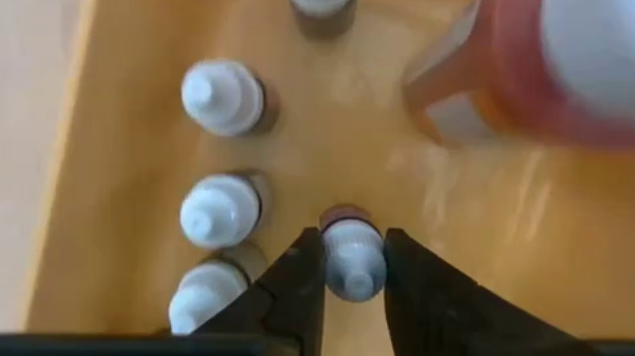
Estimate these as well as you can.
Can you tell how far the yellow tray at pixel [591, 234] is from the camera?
About 114 millimetres.
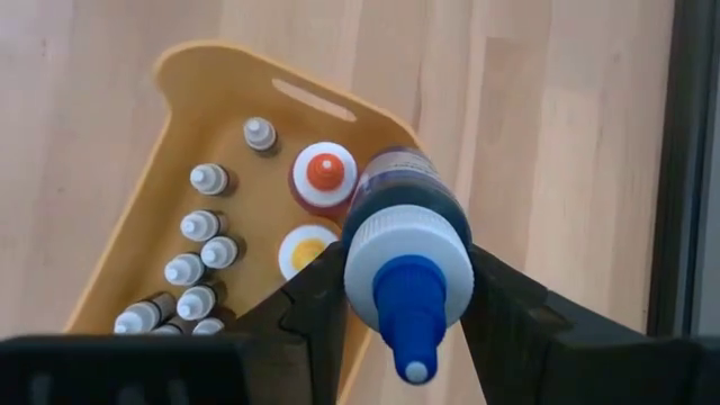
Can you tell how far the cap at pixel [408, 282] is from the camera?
About 71 millimetres.
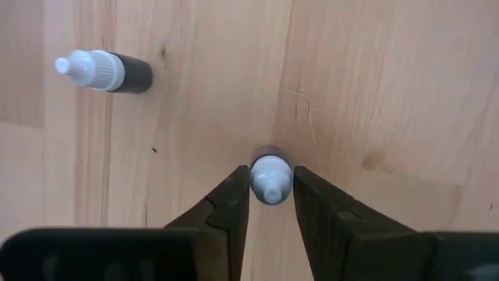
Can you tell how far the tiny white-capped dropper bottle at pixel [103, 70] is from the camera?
About 104 millimetres.
